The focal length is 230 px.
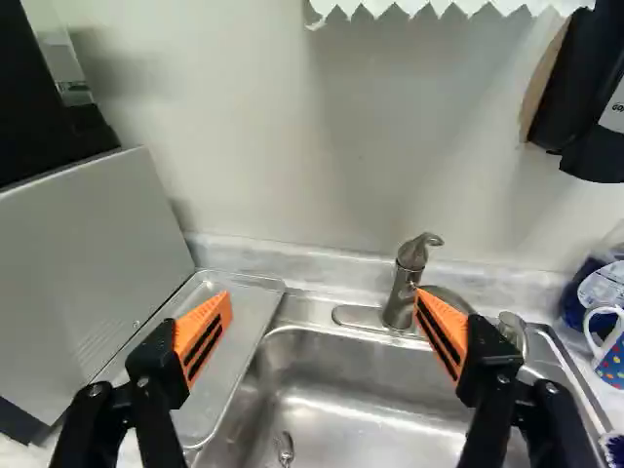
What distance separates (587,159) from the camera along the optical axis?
27.2 cm

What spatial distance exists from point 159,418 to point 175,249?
19.35 inches

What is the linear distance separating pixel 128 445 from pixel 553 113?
0.741m

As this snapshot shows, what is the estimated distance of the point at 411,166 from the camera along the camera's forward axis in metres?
0.408

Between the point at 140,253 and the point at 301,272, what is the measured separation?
1.048 ft

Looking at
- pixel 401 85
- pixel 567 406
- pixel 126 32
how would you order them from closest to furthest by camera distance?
pixel 567 406 → pixel 401 85 → pixel 126 32

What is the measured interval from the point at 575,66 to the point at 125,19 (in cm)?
66.1

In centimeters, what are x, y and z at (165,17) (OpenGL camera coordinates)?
(-24.9, 36.3, -35.5)

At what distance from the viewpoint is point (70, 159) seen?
322mm

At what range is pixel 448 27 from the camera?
0.302 meters

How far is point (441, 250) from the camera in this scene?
1.594 feet

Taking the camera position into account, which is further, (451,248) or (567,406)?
(451,248)

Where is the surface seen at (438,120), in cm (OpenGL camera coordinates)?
(18.3, 19.5, -36.3)

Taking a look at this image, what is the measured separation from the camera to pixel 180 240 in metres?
0.516

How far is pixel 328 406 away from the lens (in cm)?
52.4

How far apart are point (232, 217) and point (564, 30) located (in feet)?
2.046

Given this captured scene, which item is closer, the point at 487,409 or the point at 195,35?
the point at 487,409

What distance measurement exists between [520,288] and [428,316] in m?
0.456

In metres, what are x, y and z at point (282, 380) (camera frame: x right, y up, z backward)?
(-0.088, -0.305, -0.517)

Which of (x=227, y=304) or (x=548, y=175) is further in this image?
(x=548, y=175)

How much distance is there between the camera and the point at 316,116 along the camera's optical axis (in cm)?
39.5

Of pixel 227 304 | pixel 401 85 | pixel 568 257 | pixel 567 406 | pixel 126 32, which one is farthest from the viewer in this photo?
pixel 568 257

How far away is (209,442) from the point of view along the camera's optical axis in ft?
0.993
